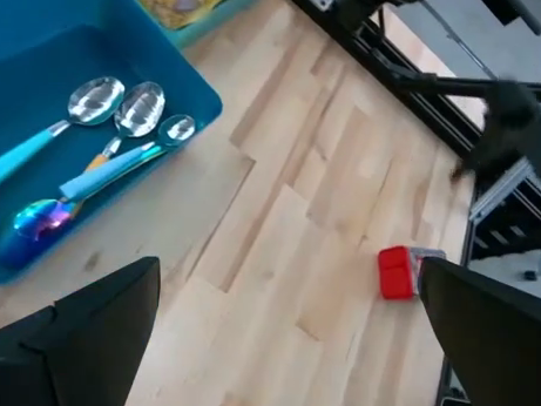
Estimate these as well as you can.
**Question:** In three-dimensional space, how far apart are the point at column 265, row 217 and the point at column 87, row 132? Measure in metres. No need to be exact. Reply in plain English.
**Answer:** 0.21 metres or so.

**Question:** From the point at column 47, row 158, how far is the point at column 418, row 220? Measure in metres. No need to be exact. Reply in plain English.
**Answer:** Best guess: 0.49 metres.

**Question:** What is the distance between the camera and the point at column 47, row 158? Measure in metres. No need to be exact. Reply in plain English.
**Answer:** It's about 0.34 metres away.

**Question:** Pick the nearer of the point at column 106, row 230 and the point at column 265, row 217. Reply in plain English.
**Answer:** The point at column 106, row 230 is the nearer one.

**Question:** Which is nearer to the camera, would you say: the point at column 190, row 346 or the point at column 418, row 220? Reply in plain English.
**Answer:** The closer one is the point at column 190, row 346.

